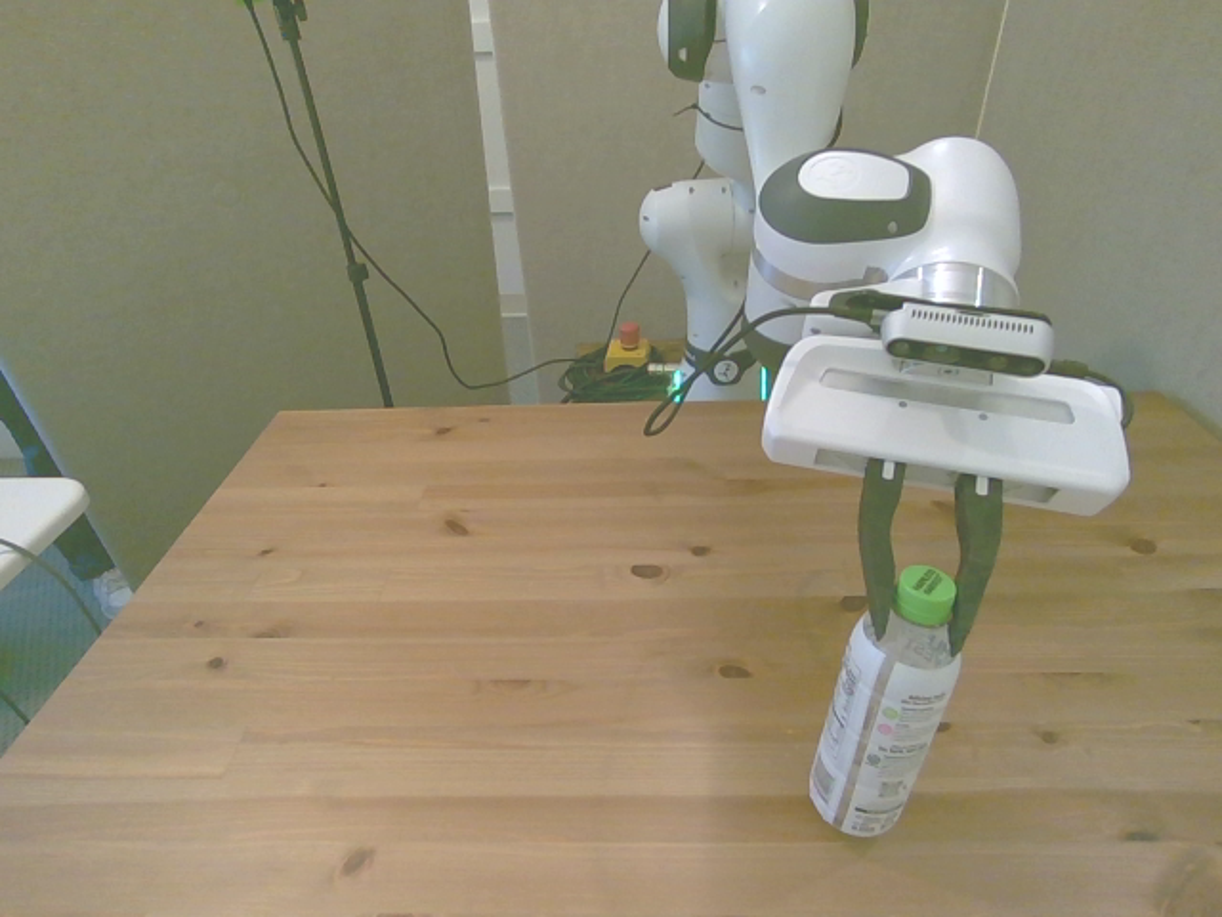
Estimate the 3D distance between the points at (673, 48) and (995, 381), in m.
0.527
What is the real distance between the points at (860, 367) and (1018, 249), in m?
0.132
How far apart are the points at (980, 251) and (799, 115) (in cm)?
24.0
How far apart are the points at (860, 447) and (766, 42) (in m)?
0.365
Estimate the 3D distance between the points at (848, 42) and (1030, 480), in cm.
39.3
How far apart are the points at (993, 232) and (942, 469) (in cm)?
15.5
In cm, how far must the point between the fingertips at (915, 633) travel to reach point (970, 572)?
4.3
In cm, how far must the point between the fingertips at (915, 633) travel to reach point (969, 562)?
4.7
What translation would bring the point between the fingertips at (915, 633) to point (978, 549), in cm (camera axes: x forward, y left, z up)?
0.6, -3.6, 4.3
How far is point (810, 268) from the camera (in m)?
0.486
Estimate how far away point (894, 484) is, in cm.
41.8
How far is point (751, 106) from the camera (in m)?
0.626
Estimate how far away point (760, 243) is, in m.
0.503
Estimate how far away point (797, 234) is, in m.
0.475
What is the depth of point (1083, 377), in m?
0.428
